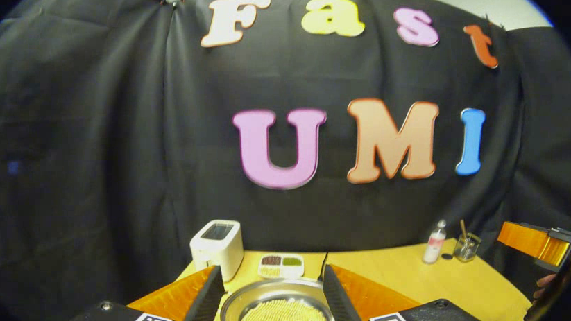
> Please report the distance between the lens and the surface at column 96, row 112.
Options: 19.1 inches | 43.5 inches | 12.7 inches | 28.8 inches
19.1 inches
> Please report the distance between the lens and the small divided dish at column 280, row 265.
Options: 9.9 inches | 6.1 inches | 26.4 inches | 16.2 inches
26.4 inches
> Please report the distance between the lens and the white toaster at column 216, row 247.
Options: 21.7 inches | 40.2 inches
21.7 inches
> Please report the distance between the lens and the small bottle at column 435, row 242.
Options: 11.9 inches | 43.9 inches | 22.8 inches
22.8 inches
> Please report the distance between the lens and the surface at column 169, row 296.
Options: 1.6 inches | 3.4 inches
3.4 inches
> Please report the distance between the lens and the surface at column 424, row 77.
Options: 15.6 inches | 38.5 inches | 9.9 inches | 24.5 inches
24.5 inches
